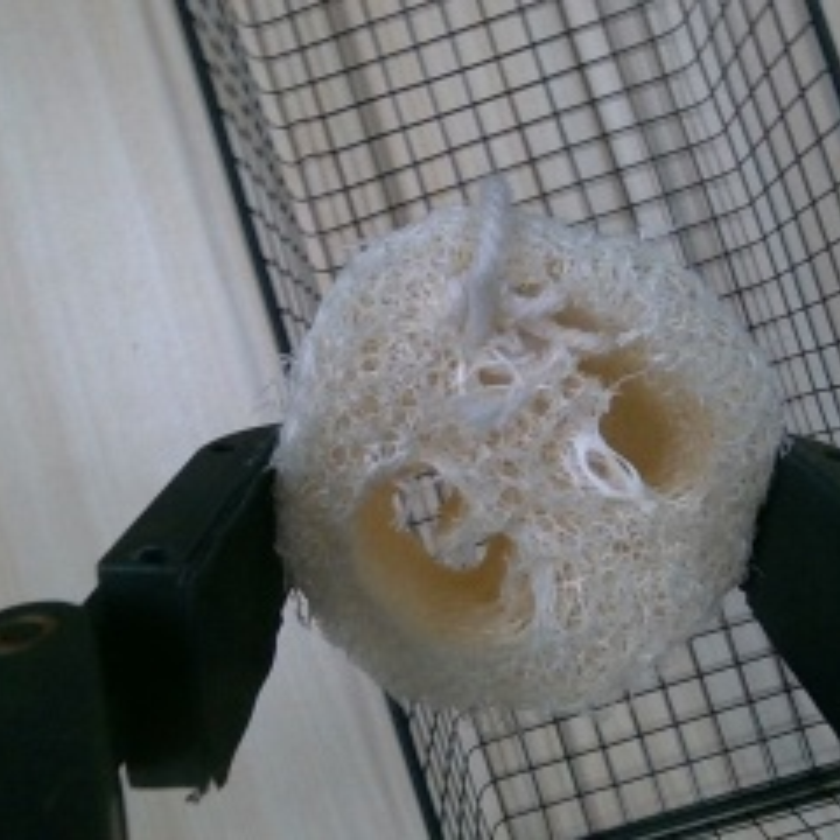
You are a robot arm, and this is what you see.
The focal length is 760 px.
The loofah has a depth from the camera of 0.075 m.
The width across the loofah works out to 0.051 m.
